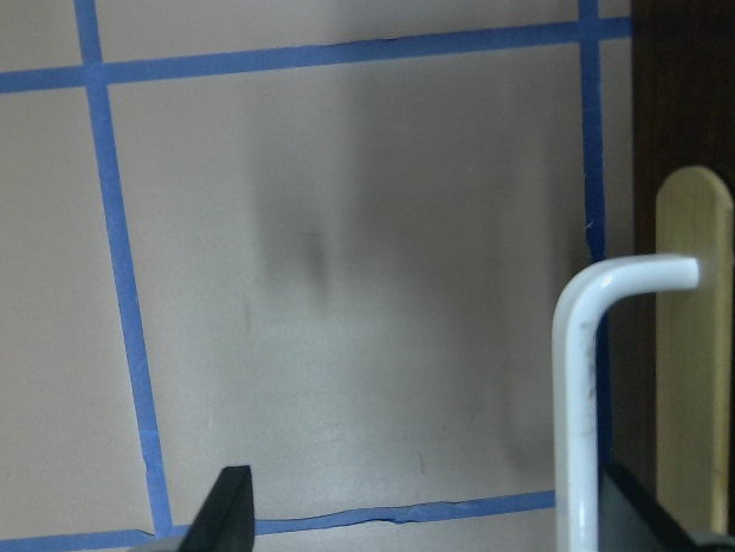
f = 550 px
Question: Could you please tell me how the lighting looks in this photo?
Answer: Rather dim, with soft shadows.

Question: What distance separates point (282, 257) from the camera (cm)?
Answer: 27.9cm

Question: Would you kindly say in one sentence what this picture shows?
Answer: It shows a close view of a bent white handle-like rod and a light wood-coloured piece beside a pale surface marked with blue tape lines, with dark gripper fingers at the bottom.

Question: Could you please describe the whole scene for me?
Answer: A pale grey-beige surface is marked with strips of blue tape that form a grid of large rectangles. On the right, a bent white rod or handle stands in front of a flat, round-ended piece that looks like light wood, next to a dark brown strip. Dark gripper fingers are partly visible along the bottom edge.

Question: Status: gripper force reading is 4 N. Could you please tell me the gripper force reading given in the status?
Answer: 4 N.

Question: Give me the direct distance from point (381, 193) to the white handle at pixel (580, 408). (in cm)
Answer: 14.6cm

